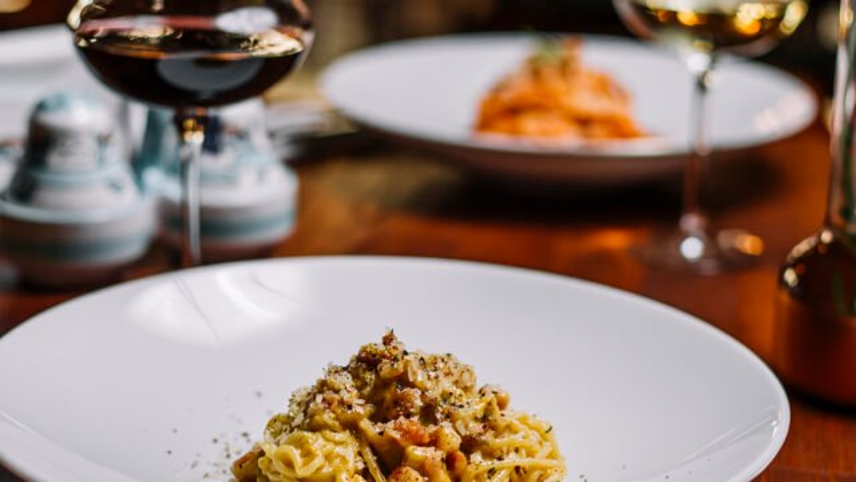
The real-world width of the glass stem seen at (698, 151) is close to 0.9 centimeters.
The larger object between the glass stem seen at (698, 151) and the shallow pasta bowl seen at (475, 62) turns out to be the shallow pasta bowl.
From one end to the other, the glass base is roughly 6.2 centimeters.
Between the shallow pasta bowl seen at (475, 62) and the red wine seen at (187, 59), the object deeper in the scene is the shallow pasta bowl.
The object referred to as the red wine seen at (187, 59) is roughly 9.2 centimeters long.
Looking through the camera, the glass stem seen at (698, 151) is about 97.8 centimeters away.
The picture puts the background pasta dish at a depth of 107.7 centimeters.
